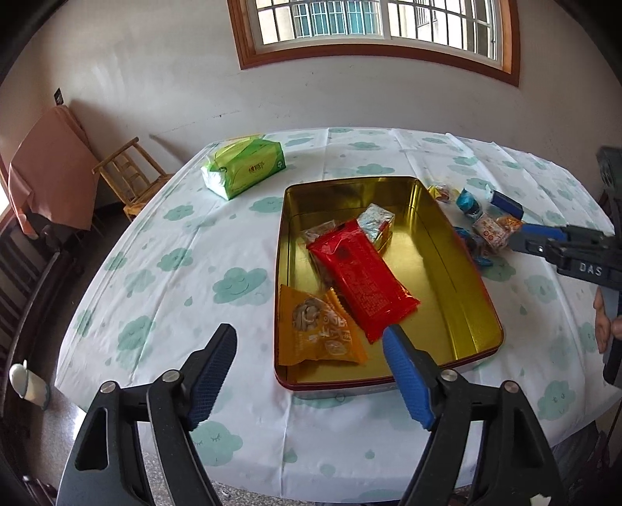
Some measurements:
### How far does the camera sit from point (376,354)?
The range from the camera to point (376,354) is 19.1 cm.

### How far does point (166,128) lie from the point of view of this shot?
Seen from the camera, point (166,128) lies at a depth of 117.2 cm.

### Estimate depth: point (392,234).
From the lens, point (392,234) is about 28.3 cm away.

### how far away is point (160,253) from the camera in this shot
The depth of point (160,253) is 31.3 cm.

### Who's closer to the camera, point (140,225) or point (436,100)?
When point (140,225) and point (436,100) are compared by distance to the camera, the closer is point (140,225).

